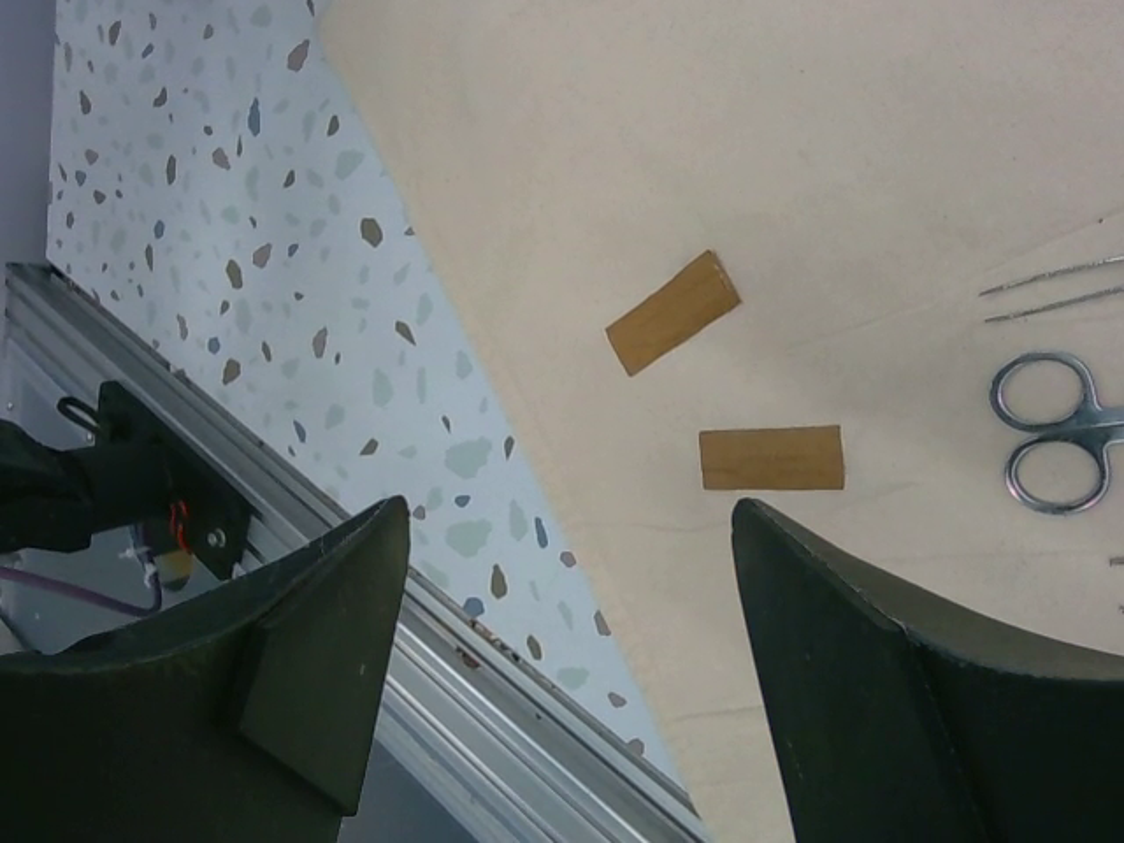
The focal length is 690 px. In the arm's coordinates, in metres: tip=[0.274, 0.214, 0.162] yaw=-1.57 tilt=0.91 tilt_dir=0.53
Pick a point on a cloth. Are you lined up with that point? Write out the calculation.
Cloth: at (791, 158)
Going straight down, the gripper lands at: (775, 437)
Offset right in the image ≈ 0.004 m
Offset up in the image ≈ 0.104 m
Image right, in the arm's axes = (cos(yaw), sin(yaw)) = (cos(-1.57), sin(-1.57)) = (0.001, -1.000)
Image up, in the arm's axes = (-sin(yaw), cos(yaw)) = (1.000, 0.001)
Move = offset right × image right + offset up × image up = 0.004 × (0.001, -1.000) + 0.104 × (1.000, 0.001) = (0.104, -0.004) m
Target = tip + move = (0.274, 0.214) + (0.104, -0.004) = (0.378, 0.210) m
Length of the move = √(0.104² + (-0.004)²) = 0.104 m
Lined up (within 0.02 m)? 0.104 ≥ 0.02, so no
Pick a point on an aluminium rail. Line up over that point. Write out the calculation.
Aluminium rail: at (266, 529)
Going straight down, the gripper lands at: (775, 437)
Offset right in the image ≈ -0.353 m
Offset up in the image ≈ -0.092 m
Image right, in the arm's axes = (cos(yaw), sin(yaw)) = (cos(-1.57), sin(-1.57)) = (0.001, -1.000)
Image up, in the arm's axes = (-sin(yaw), cos(yaw)) = (1.000, 0.001)
Move = offset right × image right + offset up × image up = -0.353 × (0.001, -1.000) + (-0.092) × (1.000, 0.001) = (-0.092, 0.353) m
Target = tip + move = (0.274, 0.214) + (-0.092, 0.353) = (0.182, 0.567) m
Length of the move = √((-0.092)² + 0.353²) = 0.365 m
Lined up before moving (within 0.02 m)? 0.365 ≥ 0.02, so no
